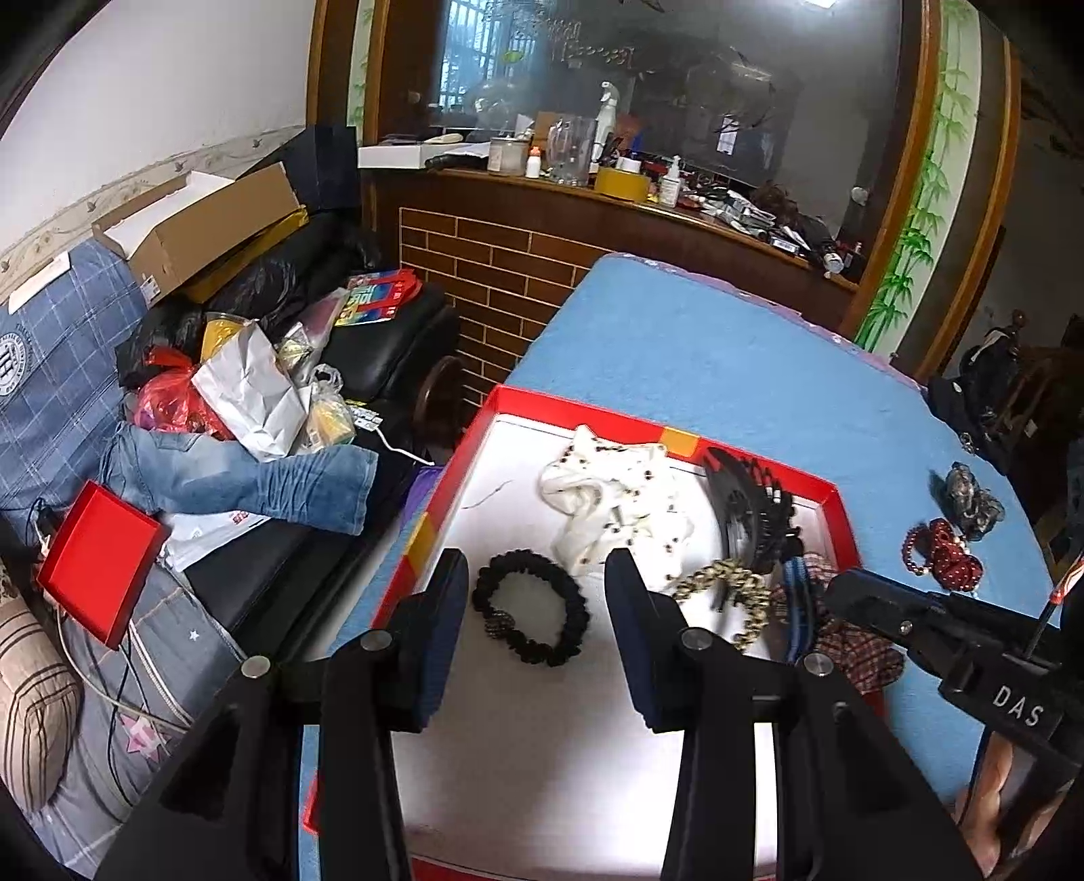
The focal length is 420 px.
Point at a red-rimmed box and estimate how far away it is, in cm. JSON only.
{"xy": [753, 456], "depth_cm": 26.0}
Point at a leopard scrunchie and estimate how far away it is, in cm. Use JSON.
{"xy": [736, 586], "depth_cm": 17.4}
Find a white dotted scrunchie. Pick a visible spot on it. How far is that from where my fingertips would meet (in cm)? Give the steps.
Where the fingertips would meet: pixel (537, 562), depth ≈ 13.1 cm
White dotted scrunchie: pixel (614, 505), depth ≈ 20.6 cm
Forward = object depth - fingertip depth = 20.6 - 13.1 = 7.5 cm
Right of the fingertips ≈ 3.8 cm
Down from the fingertips ≈ -0.9 cm
Total distance = √(forward² + right² + down²) = √(7.5² + 3.8² + (-0.9)²) = 8.5 cm
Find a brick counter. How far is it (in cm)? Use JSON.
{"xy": [543, 258], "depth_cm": 82.0}
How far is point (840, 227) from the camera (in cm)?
65.3
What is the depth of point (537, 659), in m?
0.166
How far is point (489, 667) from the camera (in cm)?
16.7
